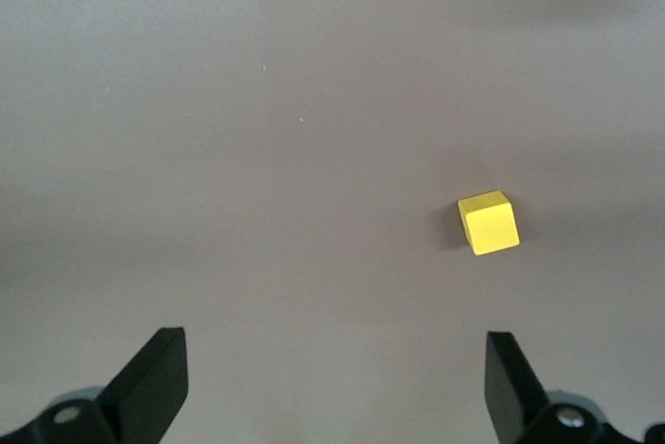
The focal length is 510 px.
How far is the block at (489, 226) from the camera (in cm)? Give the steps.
Physical size ≈ 6.4 cm
Edges: (481, 193), (496, 251)
Apparent size = √((496 - 481)² + (251 - 193)²) = 60 px
Distance from the camera = focal length · physical size / apparent size = 510 · 6.4 / 60 = 54.4 cm
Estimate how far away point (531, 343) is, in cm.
60.9
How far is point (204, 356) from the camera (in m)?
0.616
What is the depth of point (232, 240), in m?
0.584
